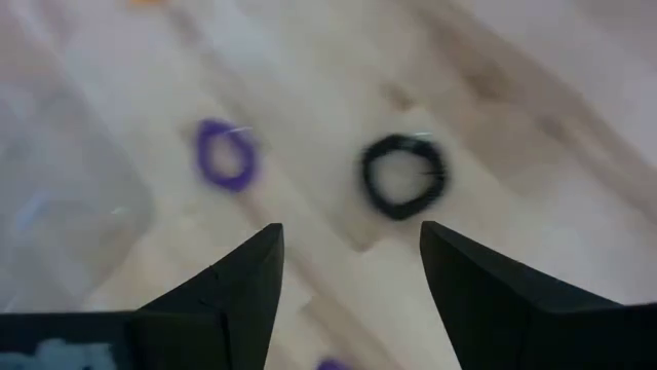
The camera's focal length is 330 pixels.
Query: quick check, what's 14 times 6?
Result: 14 times 6 is 84.
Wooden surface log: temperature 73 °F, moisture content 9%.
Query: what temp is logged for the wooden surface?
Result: The wooden surface is logged at 73 °F.
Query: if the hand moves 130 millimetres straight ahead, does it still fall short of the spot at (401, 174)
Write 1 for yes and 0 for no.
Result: 0
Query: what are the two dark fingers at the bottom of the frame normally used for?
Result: Grasping and holding objects
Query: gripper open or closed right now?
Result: Open, fingers apart
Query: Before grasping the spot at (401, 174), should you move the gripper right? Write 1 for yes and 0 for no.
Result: 1
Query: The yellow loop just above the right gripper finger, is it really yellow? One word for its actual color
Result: Black
